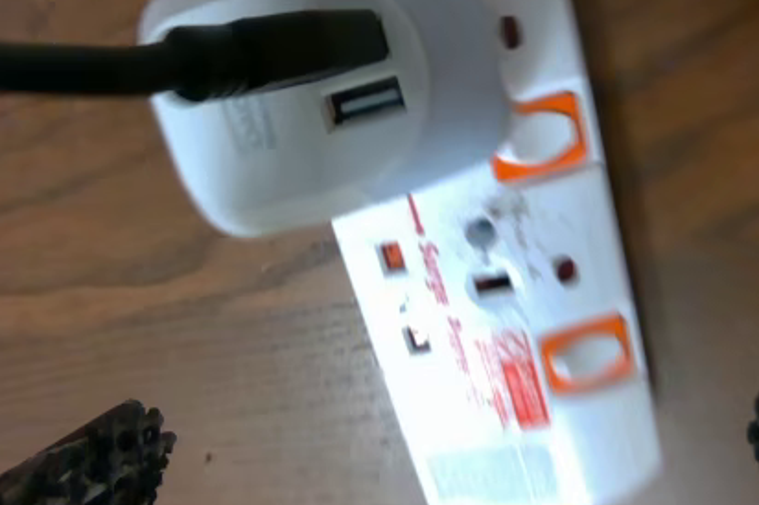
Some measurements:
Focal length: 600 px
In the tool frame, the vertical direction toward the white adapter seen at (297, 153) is up.
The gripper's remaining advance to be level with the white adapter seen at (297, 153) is 2.9 centimeters.
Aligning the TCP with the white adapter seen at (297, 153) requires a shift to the left.
